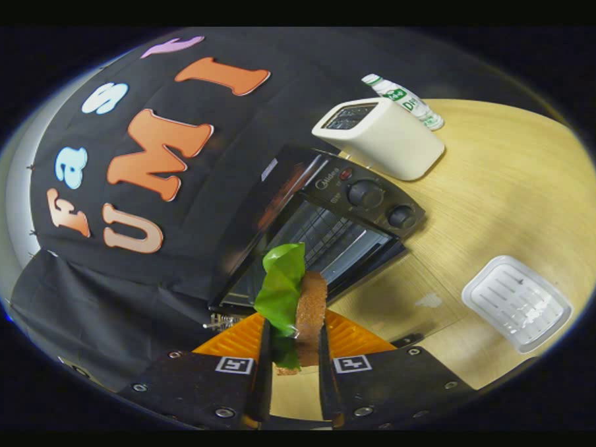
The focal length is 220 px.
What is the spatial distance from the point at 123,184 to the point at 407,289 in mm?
872

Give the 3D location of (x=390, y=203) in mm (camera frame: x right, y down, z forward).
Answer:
(111, -29, 241)

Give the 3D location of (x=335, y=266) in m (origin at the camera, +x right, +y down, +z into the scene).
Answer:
(0.061, 0.078, 0.339)

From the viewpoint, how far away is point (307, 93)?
567 mm

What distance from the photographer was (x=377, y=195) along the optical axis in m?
0.23

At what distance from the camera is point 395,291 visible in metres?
0.26

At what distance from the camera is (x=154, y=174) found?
58.6cm

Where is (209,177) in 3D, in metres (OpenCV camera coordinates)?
(-0.295, -0.183, 0.667)

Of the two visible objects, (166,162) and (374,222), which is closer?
(374,222)

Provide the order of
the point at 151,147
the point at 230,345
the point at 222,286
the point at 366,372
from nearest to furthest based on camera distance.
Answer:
the point at 366,372 < the point at 230,345 < the point at 222,286 < the point at 151,147

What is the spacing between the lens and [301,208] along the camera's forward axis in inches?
9.16

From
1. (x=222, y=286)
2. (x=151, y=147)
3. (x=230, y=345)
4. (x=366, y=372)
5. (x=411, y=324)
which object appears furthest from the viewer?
(x=151, y=147)

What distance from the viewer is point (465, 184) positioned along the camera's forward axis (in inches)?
8.90

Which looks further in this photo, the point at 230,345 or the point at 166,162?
the point at 166,162

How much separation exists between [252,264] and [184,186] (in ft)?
1.72

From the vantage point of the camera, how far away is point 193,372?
5.5 cm

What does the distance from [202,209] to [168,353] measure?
0.73 meters

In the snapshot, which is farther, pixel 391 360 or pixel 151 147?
pixel 151 147

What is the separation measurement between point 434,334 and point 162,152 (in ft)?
2.66

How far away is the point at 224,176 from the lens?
68.2cm

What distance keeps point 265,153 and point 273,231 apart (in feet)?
1.69

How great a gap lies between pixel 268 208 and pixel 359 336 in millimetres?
193

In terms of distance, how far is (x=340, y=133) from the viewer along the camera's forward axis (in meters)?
0.29
